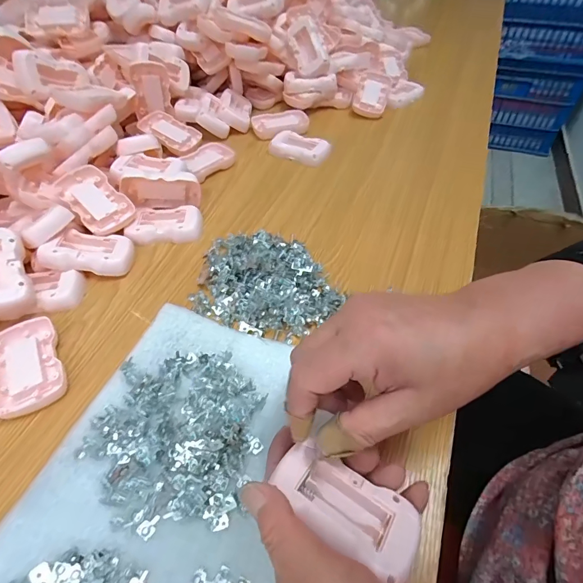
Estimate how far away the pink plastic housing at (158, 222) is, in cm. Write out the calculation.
Opposite edges: (124, 229), (202, 224)
Actual size ~ 9.2 cm
Size in pixels = sqrt((202 - 124)**2 + (229 - 224)**2) = 78 px
Focal length ~ 370 px
Depth = focal length * actual size / size in pixels = 370 * 9.2 / 78 = 43.6 cm
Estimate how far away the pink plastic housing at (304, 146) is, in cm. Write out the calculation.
Opposite edges: (270, 140), (328, 155)
Actual size ~ 8.6 cm
Size in pixels = sqrt((328 - 270)**2 + (155 - 140)**2) = 60 px
Depth = focal length * actual size / size in pixels = 370 * 8.6 / 60 = 53.0 cm
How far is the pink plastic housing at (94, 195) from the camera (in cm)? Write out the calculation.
Opposite edges: (68, 172), (122, 229)
Actual size ~ 8.9 cm
Size in pixels = sqrt((122 - 68)**2 + (229 - 172)**2) = 79 px
Depth = focal length * actual size / size in pixels = 370 * 8.9 / 79 = 41.7 cm
